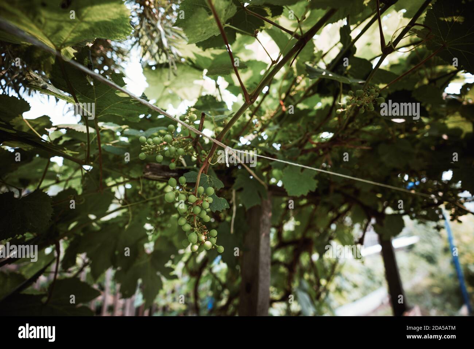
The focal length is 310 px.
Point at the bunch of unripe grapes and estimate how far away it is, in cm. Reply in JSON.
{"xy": [193, 214], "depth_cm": 55.2}
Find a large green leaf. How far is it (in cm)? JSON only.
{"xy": [329, 75], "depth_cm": 67.5}
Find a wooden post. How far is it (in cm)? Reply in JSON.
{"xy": [256, 262], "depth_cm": 99.5}
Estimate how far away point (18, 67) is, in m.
0.792
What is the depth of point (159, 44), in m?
0.986
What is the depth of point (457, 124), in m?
1.131
